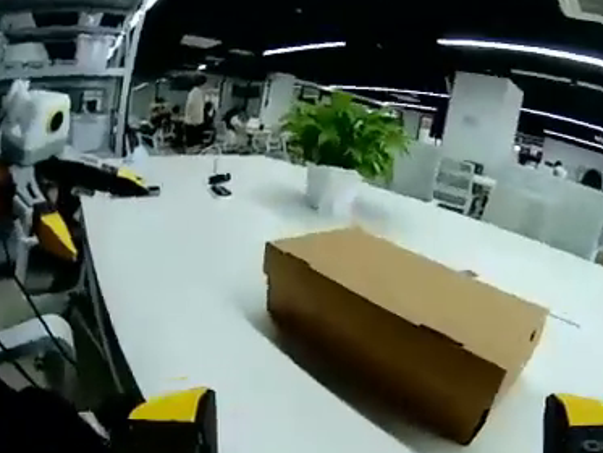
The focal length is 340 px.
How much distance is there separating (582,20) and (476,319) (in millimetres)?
3466

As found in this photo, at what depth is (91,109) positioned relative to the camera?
211.3 cm

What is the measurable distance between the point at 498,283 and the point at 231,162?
1439mm

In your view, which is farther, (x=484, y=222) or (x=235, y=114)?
(x=235, y=114)

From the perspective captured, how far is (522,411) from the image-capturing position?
10.20 inches

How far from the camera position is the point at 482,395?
0.215 metres

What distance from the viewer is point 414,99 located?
16.742ft

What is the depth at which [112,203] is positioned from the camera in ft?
2.723

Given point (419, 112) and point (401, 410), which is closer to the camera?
point (401, 410)

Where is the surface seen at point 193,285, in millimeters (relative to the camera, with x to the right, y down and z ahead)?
(-161, 83, 478)

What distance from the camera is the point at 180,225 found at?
0.717m

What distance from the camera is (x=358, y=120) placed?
871 mm

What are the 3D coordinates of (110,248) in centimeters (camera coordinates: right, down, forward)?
(-35.7, 3.4, 55.9)

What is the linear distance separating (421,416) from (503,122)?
6.106 meters

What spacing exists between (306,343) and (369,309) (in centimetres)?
11.8

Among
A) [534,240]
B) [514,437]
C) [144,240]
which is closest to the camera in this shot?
[514,437]

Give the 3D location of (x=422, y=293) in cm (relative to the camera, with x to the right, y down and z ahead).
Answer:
(12.0, 6.7, 32.0)

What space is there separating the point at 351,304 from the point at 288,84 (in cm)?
557.4

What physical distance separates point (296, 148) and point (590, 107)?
5480mm

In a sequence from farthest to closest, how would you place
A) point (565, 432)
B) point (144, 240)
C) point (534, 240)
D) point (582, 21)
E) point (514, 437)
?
point (582, 21), point (534, 240), point (144, 240), point (514, 437), point (565, 432)

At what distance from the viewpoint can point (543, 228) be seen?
1001 millimetres

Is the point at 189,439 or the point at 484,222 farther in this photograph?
the point at 484,222

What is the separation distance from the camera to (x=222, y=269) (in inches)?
21.28
